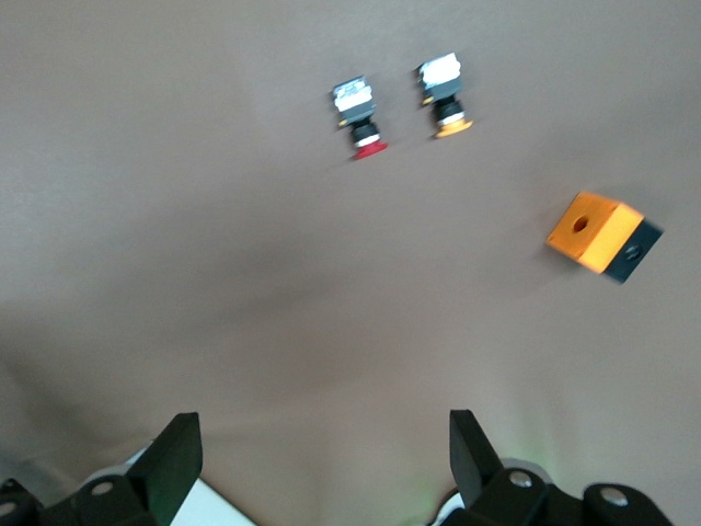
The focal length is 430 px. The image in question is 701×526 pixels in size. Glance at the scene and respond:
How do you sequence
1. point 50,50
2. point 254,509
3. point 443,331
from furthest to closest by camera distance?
point 254,509
point 443,331
point 50,50

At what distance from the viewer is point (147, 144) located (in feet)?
1.489

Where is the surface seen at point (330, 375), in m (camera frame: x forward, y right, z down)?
(0.567, -0.031, 0.148)

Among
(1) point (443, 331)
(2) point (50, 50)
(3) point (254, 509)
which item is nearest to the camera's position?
(2) point (50, 50)

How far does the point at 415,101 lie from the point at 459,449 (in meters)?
0.399

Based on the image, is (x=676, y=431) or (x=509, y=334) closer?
(x=509, y=334)

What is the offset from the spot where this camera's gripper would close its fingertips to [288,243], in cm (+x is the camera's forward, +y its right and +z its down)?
(33.8, -6.6, -8.4)

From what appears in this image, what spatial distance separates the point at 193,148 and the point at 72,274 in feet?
0.697

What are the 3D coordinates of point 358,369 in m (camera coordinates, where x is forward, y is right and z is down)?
(0.567, 0.007, 0.141)

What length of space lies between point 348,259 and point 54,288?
0.353 meters

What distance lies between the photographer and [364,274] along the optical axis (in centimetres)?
52.2

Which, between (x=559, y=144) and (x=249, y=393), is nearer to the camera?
(x=559, y=144)

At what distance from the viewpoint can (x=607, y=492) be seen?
0.317 ft

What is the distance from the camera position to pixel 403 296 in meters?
0.536

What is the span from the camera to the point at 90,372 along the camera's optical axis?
0.541 metres

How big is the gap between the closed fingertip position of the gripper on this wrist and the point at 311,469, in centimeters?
51.8

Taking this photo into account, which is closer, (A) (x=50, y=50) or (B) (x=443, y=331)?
(A) (x=50, y=50)

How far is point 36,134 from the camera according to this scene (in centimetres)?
44.3

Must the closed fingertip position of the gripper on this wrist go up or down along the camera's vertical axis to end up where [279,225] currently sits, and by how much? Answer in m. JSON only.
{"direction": "up", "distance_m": 0.106}

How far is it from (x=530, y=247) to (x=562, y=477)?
39.8cm

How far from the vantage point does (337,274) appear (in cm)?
51.9

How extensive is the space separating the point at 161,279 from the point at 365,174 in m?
0.273

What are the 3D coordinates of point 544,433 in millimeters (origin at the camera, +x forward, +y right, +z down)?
(629, 287, 252)

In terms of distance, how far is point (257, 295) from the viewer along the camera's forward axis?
20.53 inches

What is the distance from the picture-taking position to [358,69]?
0.443 m

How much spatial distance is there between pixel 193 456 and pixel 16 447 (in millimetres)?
612

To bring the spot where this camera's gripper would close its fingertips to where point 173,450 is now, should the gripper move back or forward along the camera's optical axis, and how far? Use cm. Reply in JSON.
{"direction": "back", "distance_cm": 3.8}
